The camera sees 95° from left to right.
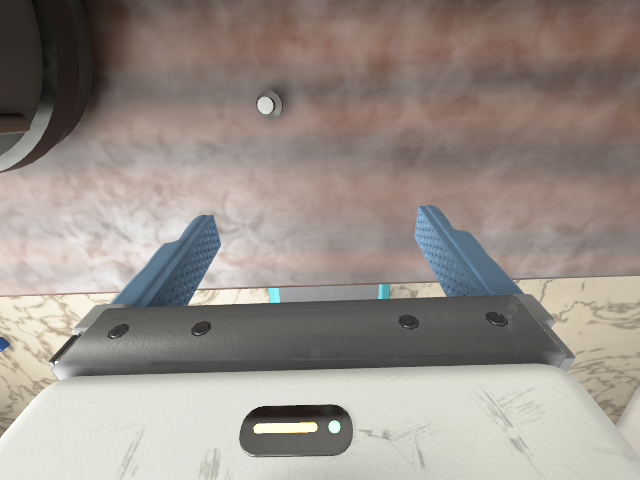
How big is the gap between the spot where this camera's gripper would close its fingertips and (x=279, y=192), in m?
0.208

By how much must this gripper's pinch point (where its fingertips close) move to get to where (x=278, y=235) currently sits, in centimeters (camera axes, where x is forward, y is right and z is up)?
(22.1, -5.2, -0.2)

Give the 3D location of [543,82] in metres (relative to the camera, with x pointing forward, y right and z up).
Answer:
(0.306, 0.235, 0.166)

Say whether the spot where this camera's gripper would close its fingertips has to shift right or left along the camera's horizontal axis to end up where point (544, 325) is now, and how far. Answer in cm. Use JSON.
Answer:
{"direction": "right", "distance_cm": 6.7}

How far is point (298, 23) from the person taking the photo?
28.7 centimetres

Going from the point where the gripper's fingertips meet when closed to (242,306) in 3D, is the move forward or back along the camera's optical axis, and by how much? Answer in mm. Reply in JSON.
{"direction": "back", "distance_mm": 86}

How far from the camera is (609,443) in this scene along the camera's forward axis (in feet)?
0.150

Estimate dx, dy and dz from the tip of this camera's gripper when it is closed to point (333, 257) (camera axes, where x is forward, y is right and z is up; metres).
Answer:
(0.233, 0.021, -0.032)

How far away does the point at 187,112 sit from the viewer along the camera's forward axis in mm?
322

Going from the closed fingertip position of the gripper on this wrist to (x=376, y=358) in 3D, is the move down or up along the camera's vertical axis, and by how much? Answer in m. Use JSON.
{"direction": "down", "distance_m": 0.033}

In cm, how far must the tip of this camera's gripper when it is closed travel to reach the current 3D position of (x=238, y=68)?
23.6

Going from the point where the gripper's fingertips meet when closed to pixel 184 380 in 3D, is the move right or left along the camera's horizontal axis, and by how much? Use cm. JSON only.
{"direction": "left", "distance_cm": 2.5}

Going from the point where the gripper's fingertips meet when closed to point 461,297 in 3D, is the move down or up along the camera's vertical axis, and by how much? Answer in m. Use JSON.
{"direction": "down", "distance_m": 0.023}

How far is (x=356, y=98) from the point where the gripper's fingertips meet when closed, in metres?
0.213

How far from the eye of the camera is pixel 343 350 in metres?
0.064

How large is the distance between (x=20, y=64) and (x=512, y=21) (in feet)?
1.436

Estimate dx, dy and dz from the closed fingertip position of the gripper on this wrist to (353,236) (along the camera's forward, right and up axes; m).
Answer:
(0.220, 0.046, -0.003)

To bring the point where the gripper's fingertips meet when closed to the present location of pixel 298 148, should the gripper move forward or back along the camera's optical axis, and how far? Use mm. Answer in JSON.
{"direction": "forward", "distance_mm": 174}

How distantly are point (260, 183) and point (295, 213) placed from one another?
0.056 m
